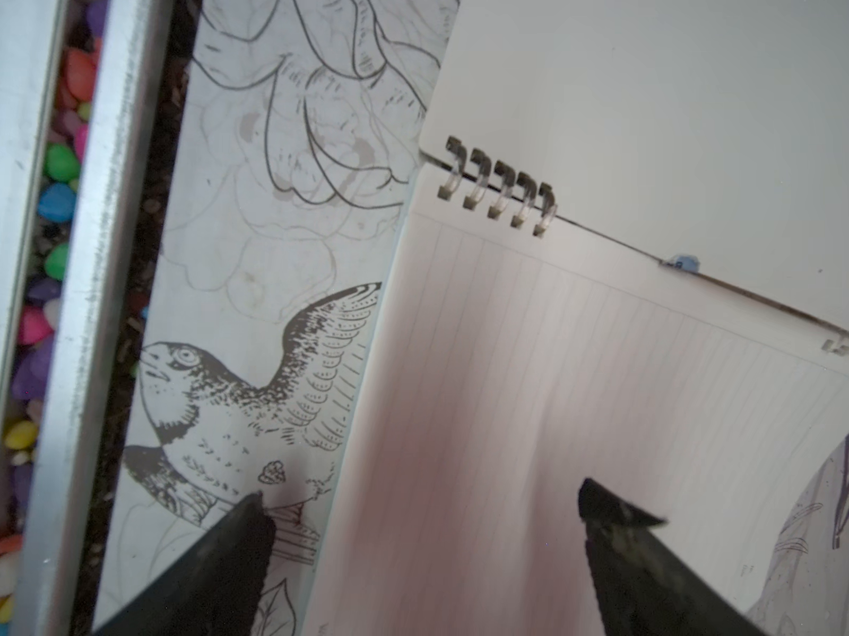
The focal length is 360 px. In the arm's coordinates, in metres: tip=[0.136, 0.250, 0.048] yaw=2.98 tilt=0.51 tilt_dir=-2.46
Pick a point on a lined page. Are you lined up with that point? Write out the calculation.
Lined page: pixel (560, 363)
Going straight down, the gripper lands at: (389, 446)
Gap right in the image ≈ 0.073 m
Gap up in the image ≈ 0.026 m
Image right, in the arm's axes = (cos(yaw), sin(yaw)) = (cos(2.98), sin(2.98)) = (-0.987, 0.161)
Image up, in the arm's axes = (-sin(yaw), cos(yaw)) = (-0.161, -0.987)
Move = gap right · image right + gap up · image up = 0.073 · (-0.987, 0.161) + 0.026 · (-0.161, -0.987) = (-0.076, -0.014) m
New position = tip + move = (0.136, 0.250) + (-0.076, -0.014) = (0.060, 0.236) m
Length of the move = √((-0.076)² + (-0.014)²) = 0.077 m
Lined up (within 0.02 m)? 0.077 ≥ 0.02, so no
